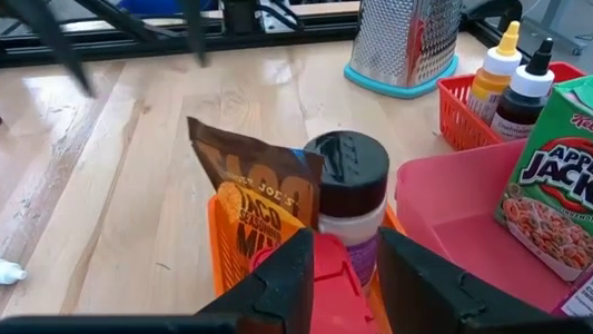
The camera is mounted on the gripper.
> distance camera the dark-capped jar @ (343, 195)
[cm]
About 16.7 cm.
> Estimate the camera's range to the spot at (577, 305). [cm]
About 13.8 cm.
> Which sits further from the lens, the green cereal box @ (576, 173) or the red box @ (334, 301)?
The green cereal box.
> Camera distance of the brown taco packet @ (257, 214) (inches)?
About 8.0 in.
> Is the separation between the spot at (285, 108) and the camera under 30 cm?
Nope.
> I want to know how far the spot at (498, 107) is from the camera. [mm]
About 297 mm.
